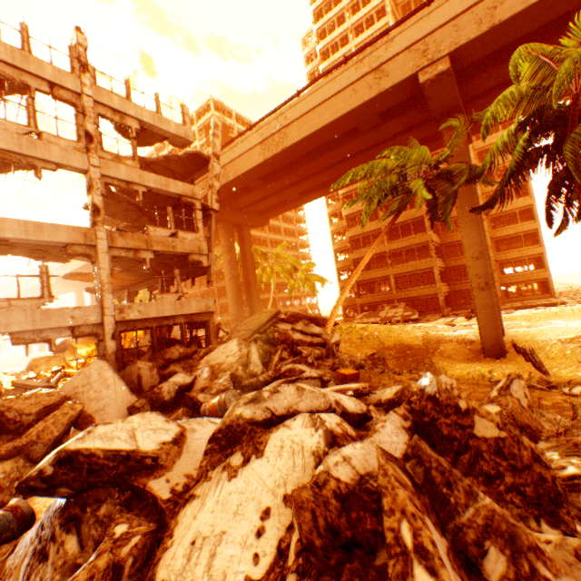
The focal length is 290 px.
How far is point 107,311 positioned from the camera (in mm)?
11117

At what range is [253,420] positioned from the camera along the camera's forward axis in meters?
3.30

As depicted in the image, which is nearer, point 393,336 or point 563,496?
point 563,496

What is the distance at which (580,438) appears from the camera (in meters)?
3.15

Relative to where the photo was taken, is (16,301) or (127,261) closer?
(16,301)

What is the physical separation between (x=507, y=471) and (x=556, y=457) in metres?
0.91

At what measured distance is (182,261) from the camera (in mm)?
16250

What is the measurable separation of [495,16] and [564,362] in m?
18.3

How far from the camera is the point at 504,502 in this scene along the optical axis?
253 cm

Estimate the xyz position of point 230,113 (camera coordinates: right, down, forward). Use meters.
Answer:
(-11.70, -34.21, 56.28)

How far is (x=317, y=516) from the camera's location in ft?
5.84

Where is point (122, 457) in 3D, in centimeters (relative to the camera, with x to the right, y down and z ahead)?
(-209, 208, 361)

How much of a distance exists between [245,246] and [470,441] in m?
34.5

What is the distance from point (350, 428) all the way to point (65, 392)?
9249 millimetres

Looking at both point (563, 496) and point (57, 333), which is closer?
point (563, 496)

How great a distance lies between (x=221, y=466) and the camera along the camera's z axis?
119 inches

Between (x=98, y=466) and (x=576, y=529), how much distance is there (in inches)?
185

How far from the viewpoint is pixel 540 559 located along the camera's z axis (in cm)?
149

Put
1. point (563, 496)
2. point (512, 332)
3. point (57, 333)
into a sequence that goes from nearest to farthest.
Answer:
1. point (563, 496)
2. point (57, 333)
3. point (512, 332)

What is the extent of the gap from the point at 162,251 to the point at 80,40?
8.97 meters

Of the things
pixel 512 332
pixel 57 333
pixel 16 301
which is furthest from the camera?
pixel 512 332

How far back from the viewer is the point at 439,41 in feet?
53.4

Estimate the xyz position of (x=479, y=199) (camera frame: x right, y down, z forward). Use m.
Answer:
(22.15, -10.68, 34.00)
